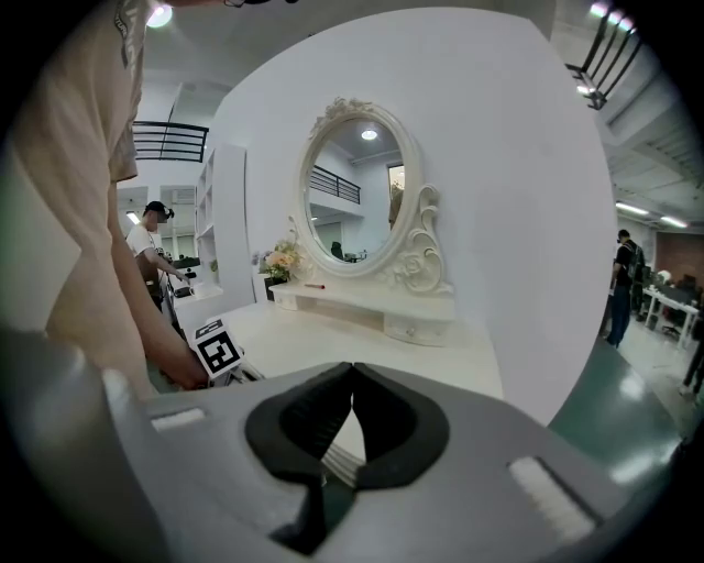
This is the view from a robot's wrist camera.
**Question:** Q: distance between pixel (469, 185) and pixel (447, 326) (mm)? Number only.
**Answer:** 397

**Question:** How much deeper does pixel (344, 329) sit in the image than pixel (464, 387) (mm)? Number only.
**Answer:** 272

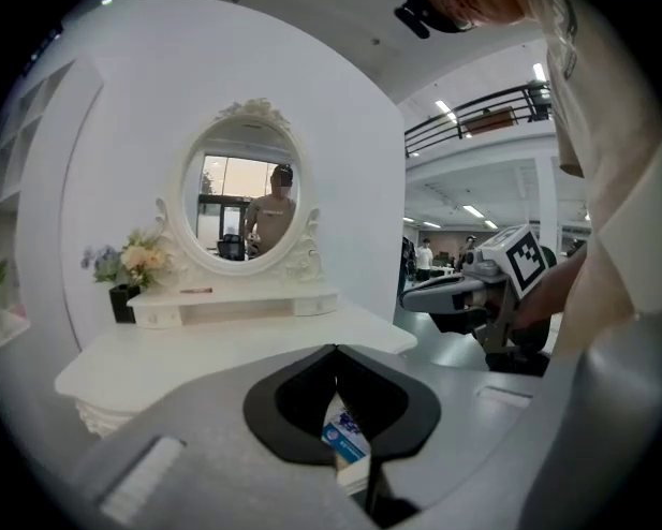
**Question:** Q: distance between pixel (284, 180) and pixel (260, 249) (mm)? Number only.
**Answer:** 310

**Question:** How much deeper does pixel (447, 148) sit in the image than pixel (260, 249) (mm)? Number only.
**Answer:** 1446

